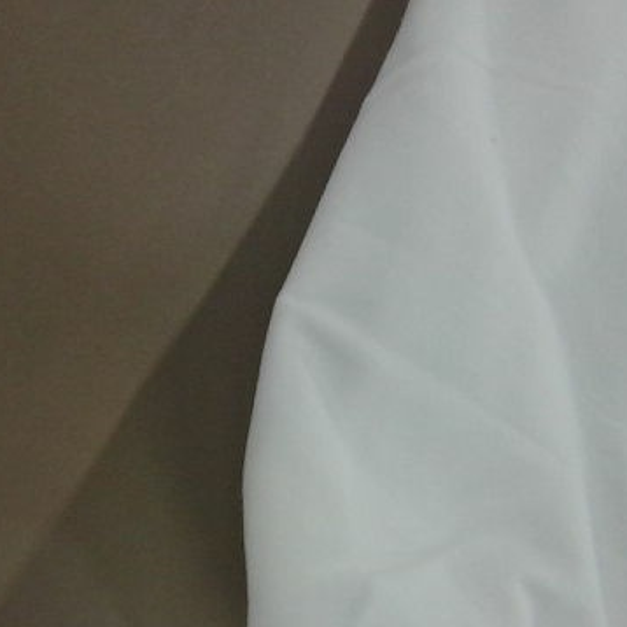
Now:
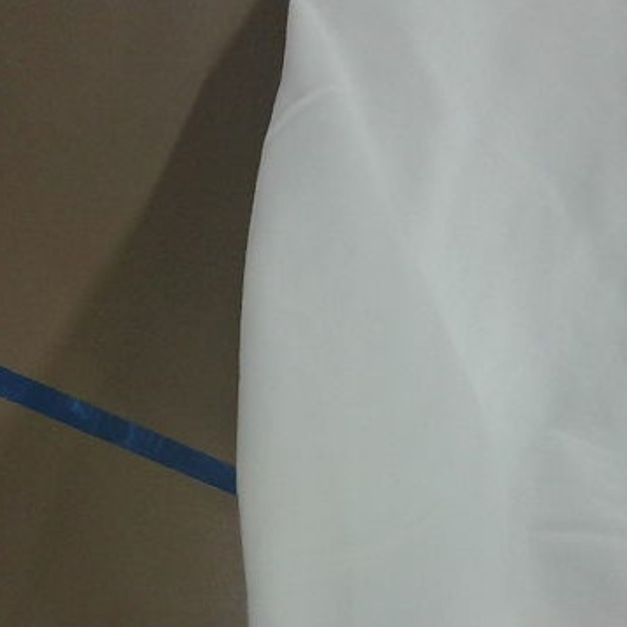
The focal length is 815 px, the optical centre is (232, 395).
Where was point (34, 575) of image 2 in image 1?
out of view
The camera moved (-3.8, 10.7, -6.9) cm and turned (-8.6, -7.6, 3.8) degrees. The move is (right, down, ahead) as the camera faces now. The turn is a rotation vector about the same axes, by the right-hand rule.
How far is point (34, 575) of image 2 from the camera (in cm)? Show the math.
In image 1: out of view, so can't triangulate
Estimated depth ~ 30.2 cm
